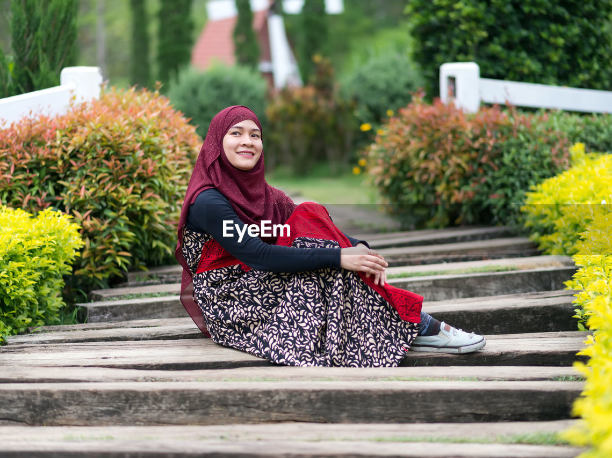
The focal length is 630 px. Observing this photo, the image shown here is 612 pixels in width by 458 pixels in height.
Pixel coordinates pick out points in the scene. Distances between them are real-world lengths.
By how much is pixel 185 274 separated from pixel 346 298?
0.78m

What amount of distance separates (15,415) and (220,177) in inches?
46.8

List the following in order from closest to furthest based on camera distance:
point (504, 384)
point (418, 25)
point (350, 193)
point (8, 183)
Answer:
point (504, 384)
point (8, 183)
point (418, 25)
point (350, 193)

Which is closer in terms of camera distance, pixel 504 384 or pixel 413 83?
pixel 504 384

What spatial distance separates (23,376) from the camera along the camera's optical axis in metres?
2.37

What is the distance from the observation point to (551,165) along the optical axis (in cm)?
488

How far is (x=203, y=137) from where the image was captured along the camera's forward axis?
1075 cm

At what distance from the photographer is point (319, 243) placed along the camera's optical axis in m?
2.56

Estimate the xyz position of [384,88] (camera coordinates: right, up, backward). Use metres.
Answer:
(1.38, 2.49, -11.02)

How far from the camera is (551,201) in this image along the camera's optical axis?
405cm

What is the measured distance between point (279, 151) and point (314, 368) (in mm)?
10199

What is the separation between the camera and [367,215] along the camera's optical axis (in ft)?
22.1

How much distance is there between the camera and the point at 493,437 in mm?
1927

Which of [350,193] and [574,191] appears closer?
[574,191]

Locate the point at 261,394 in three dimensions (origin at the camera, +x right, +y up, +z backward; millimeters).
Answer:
(-152, -574, -2161)

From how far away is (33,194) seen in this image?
3697 mm

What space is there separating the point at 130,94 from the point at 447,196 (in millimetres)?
2638

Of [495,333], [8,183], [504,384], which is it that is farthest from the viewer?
[8,183]

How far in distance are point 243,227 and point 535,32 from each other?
4795 millimetres

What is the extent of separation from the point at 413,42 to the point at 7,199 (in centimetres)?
431

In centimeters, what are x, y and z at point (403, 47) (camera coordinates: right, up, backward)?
(198, 369, -1267)

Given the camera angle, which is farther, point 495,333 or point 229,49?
point 229,49

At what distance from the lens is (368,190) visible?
836 centimetres
